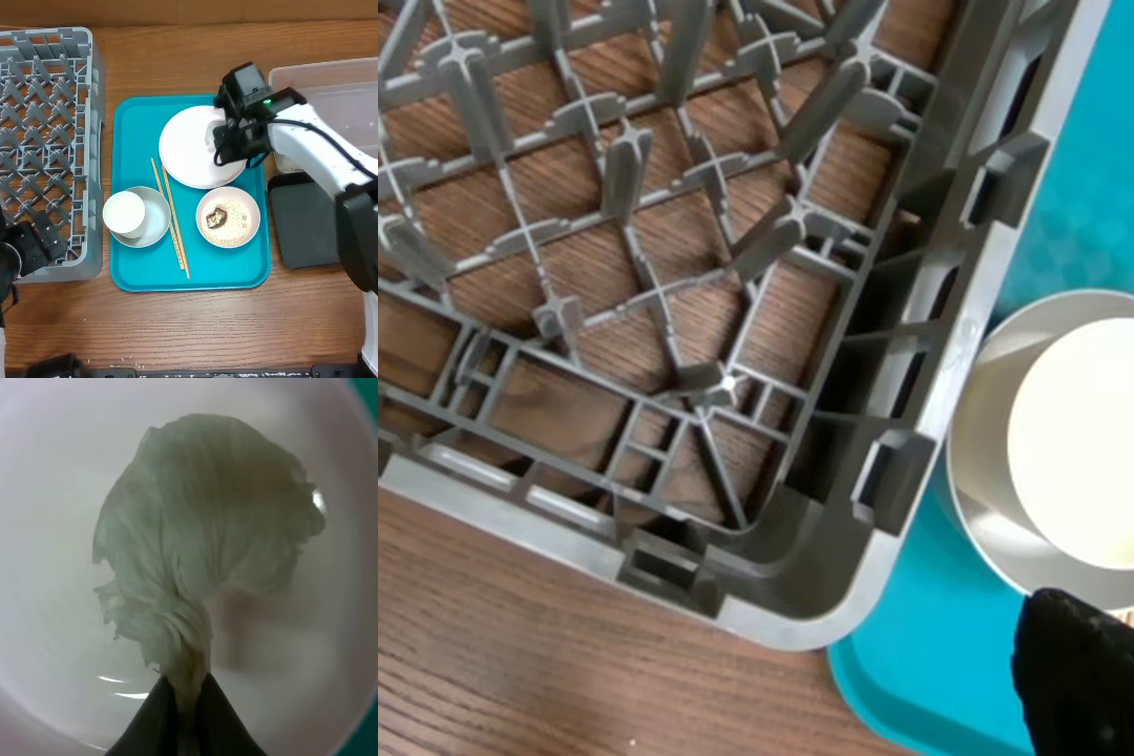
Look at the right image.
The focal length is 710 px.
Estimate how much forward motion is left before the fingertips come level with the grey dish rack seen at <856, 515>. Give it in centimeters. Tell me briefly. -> The grey dish rack seen at <856, 515>: 10.0 centimeters.
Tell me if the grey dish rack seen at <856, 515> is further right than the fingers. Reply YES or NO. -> YES
